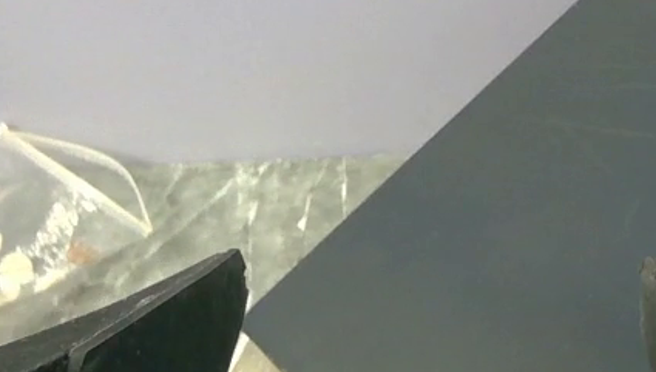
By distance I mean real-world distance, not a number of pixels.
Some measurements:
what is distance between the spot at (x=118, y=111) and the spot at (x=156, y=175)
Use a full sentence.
The Euclidean distance from the spot at (x=118, y=111) to the spot at (x=156, y=175) measures 0.085 m.

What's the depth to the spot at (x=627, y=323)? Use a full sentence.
The depth of the spot at (x=627, y=323) is 0.257 m.

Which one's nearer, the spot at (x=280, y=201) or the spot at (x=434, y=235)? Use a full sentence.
Between the spot at (x=280, y=201) and the spot at (x=434, y=235), the one closer to the camera is the spot at (x=434, y=235).

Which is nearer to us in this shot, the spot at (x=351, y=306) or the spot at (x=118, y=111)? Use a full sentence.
Between the spot at (x=351, y=306) and the spot at (x=118, y=111), the one closer to the camera is the spot at (x=351, y=306).

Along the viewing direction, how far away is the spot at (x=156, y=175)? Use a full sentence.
The estimated depth of the spot at (x=156, y=175) from the camera is 0.821 m.

